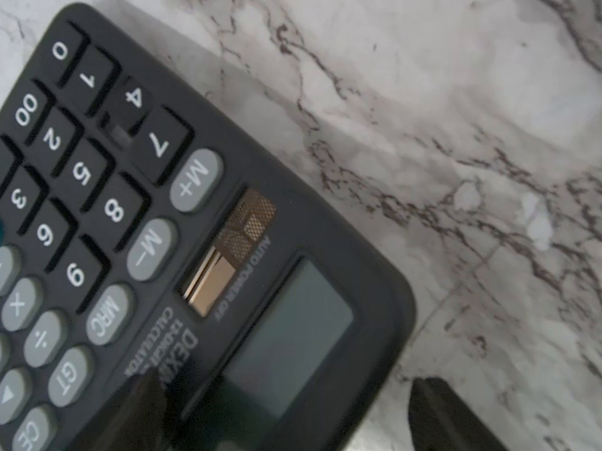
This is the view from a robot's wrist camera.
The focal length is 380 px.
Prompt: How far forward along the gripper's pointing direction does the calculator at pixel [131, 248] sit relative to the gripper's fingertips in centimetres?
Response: ~1.9 cm

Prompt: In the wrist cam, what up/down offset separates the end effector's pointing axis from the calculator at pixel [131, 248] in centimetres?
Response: Up by 2.8 cm

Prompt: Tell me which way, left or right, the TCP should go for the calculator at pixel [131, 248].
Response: Left

